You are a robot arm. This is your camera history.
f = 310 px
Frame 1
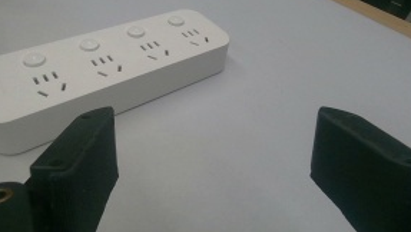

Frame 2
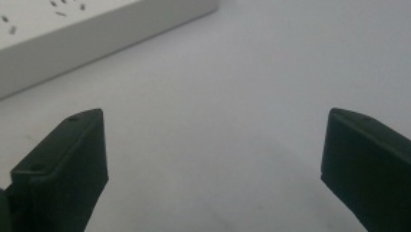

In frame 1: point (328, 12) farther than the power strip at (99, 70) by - 8.2 in
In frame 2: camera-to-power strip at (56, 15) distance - 6.8 in
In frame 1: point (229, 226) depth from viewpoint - 7.5 in
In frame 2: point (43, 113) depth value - 6.6 in
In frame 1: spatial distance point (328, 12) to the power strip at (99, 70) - 13.2 in
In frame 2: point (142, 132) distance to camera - 6.5 in
